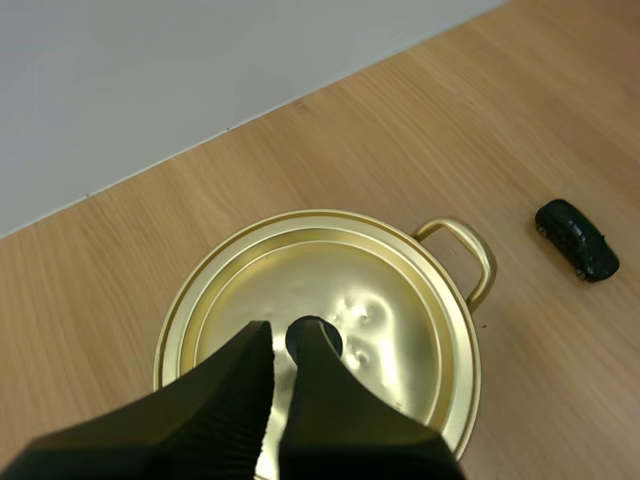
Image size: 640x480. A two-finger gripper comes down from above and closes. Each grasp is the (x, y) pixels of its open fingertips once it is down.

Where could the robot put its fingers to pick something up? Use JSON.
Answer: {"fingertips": [[530, 207], [610, 289]]}

